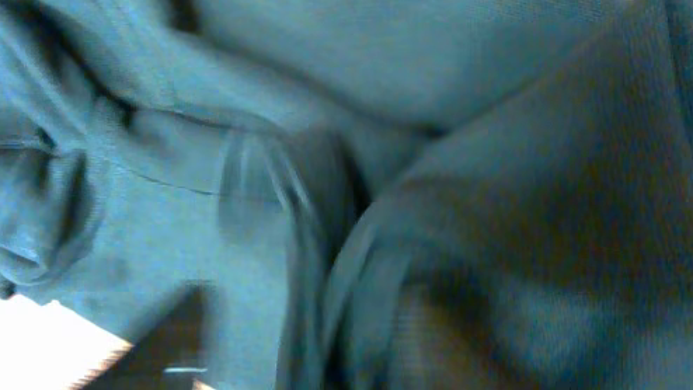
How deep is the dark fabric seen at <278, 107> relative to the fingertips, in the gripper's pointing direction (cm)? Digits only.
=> 7.3
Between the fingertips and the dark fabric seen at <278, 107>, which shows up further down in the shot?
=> The fingertips
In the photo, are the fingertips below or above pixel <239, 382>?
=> Above
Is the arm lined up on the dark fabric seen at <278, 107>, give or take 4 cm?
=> Yes
